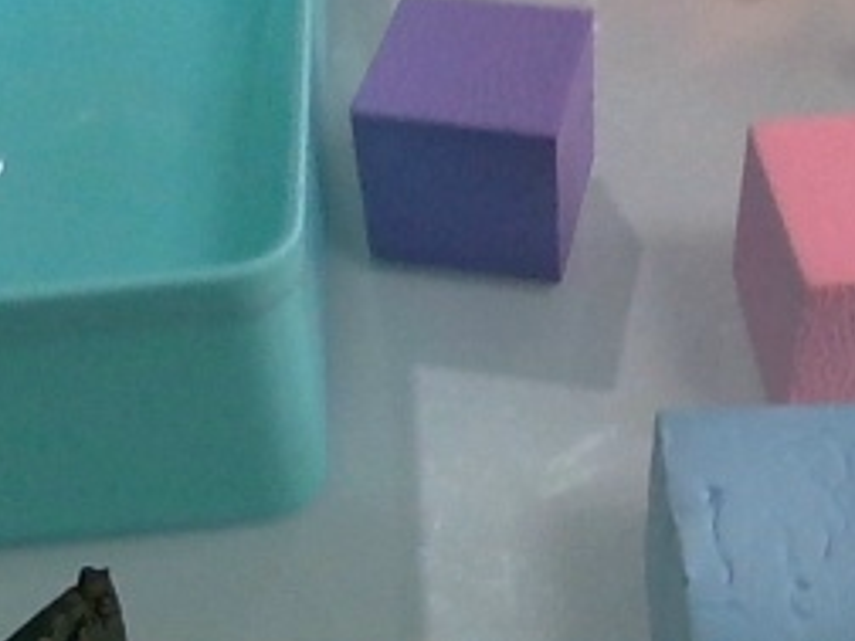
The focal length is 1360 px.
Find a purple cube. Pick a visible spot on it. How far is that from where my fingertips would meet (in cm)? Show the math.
Where the fingertips would meet: at (633, 563), depth: about 10.2 cm
Purple cube: at (473, 96), depth: about 37.4 cm
Forward = object depth - fingertip depth = 37.4 - 10.2 = 27.2 cm
Right of the fingertips: about -2.0 cm
Down from the fingertips: about -7.1 cm
Distance = sqrt(forward^2 + right^2 + down^2) = sqrt(27.2^2 + (-2.0)^2 + (-7.1)^2) = 28.2 cm
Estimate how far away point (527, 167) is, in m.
0.373
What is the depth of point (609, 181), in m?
0.445
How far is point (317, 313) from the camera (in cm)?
35.3
